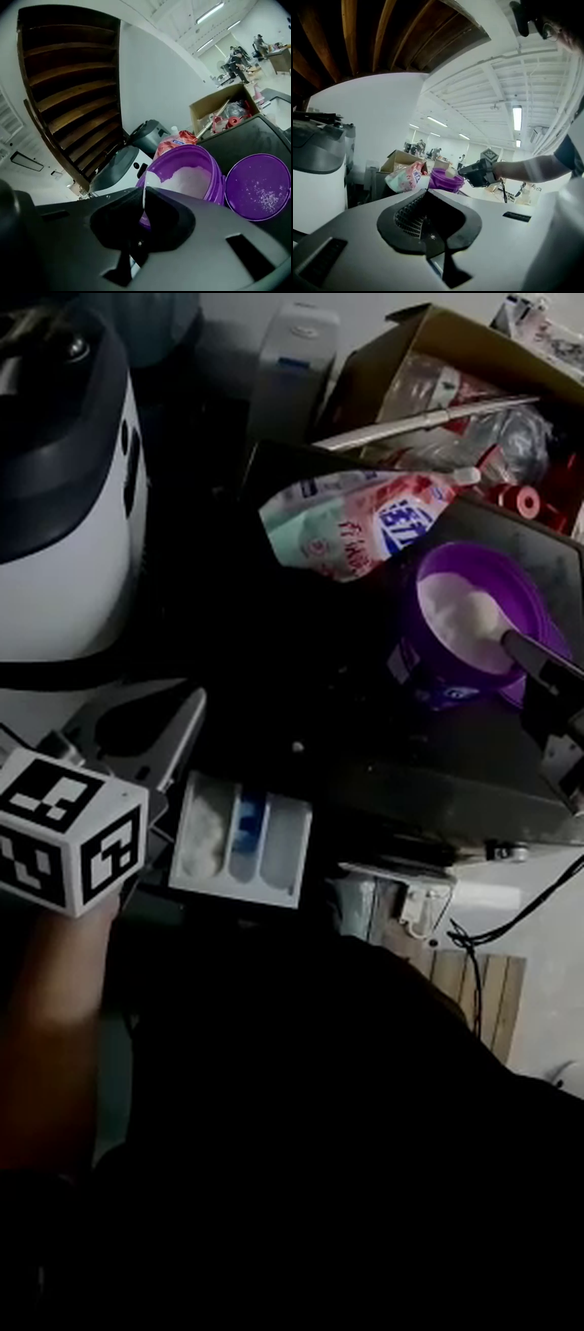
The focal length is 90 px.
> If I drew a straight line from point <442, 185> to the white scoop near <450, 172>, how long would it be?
75 millimeters
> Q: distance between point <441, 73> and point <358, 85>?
1338 millimeters
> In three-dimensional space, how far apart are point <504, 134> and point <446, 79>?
3575 millimeters
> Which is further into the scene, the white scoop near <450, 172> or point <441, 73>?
Point <441, 73>
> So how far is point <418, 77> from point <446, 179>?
1840 millimeters
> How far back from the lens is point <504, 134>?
3488 millimeters
